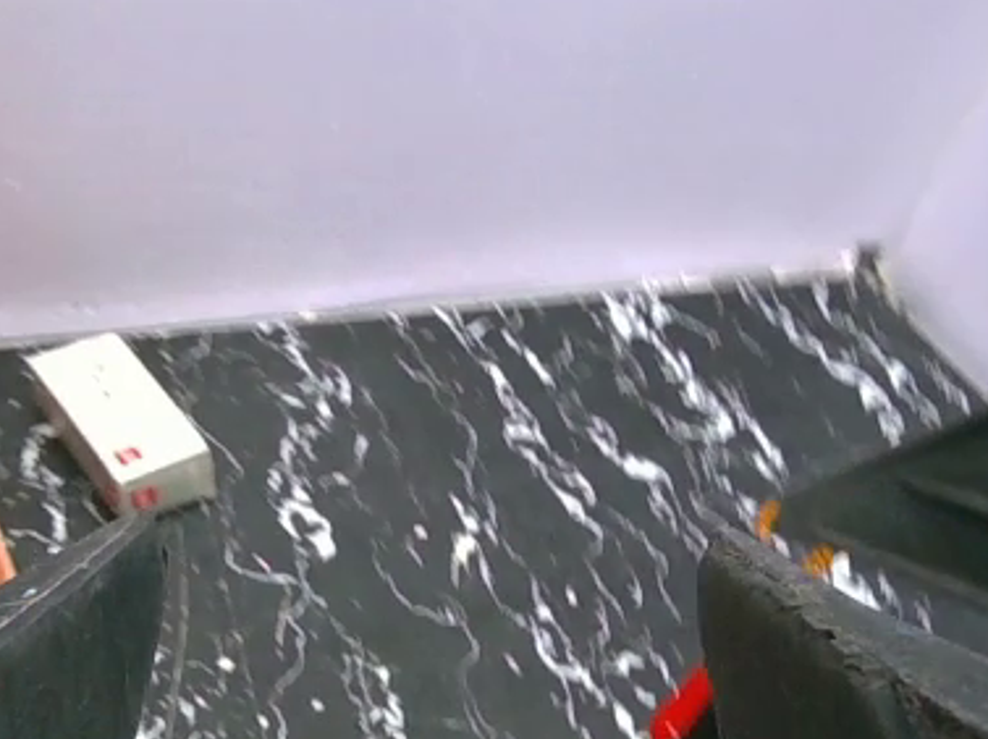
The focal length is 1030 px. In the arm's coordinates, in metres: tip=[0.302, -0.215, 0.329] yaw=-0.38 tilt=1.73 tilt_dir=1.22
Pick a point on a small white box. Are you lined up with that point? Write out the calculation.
Small white box: pixel (127, 431)
Going straight down, the gripper lands: below the image
Error right in the image ≈ -0.115 m
Error up in the image ≈ 0.310 m
Image right, in the arm's axes = (cos(yaw), sin(yaw)) = (cos(-0.38), sin(-0.38)) = (0.929, -0.371)
Image up, in the arm's axes = (-sin(yaw), cos(yaw)) = (0.371, 0.929)
Move = error right * image right + error up * image up = -0.115 * (0.929, -0.371) + 0.310 * (0.371, 0.929) = (0.008, 0.331) m
Target = tip + move = (0.302, -0.215) + (0.008, 0.331) = (0.310, 0.116) m
Length of the move = sqrt(0.008^2 + 0.331^2) = 0.331 m
Lined up (within 0.02 m)? 0.331 >= 0.02, so no
